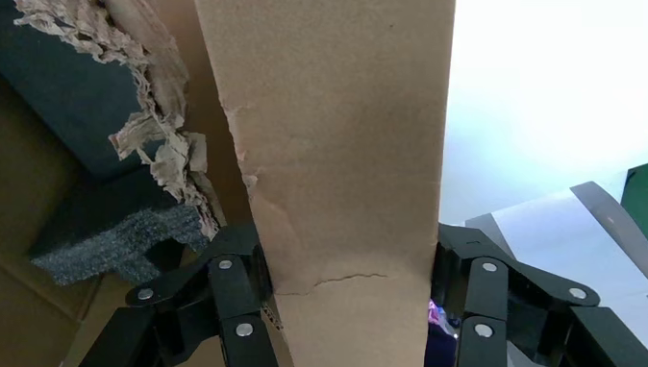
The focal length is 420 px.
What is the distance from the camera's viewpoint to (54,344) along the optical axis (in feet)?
1.246

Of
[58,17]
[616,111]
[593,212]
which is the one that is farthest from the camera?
[593,212]

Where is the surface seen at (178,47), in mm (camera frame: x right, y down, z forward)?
(-50, -47, 144)

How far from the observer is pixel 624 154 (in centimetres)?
41.6

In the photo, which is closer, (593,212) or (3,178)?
(3,178)

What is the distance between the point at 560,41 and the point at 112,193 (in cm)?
41.4

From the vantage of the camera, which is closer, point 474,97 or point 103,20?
point 103,20

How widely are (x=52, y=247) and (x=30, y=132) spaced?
11.2cm

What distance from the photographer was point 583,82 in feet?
1.163

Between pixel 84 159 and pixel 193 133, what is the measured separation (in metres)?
0.323

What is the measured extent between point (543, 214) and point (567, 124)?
52.8 centimetres

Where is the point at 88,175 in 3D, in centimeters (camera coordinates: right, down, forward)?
(-24.8, -0.8, 43.3)

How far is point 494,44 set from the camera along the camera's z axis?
323 millimetres

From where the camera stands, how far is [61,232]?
372mm

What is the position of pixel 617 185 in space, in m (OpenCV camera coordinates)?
(0.628, 0.006, 0.905)

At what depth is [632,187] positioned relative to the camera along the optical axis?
1.116 meters

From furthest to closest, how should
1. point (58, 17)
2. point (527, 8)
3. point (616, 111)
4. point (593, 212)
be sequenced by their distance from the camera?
point (593, 212) → point (616, 111) → point (527, 8) → point (58, 17)

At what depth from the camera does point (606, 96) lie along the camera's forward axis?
366 mm

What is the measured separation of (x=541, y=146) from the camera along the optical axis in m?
0.399

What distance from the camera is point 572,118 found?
0.380m

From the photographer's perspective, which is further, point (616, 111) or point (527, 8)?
point (616, 111)

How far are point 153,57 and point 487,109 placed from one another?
299mm

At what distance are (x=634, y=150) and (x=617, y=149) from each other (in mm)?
17
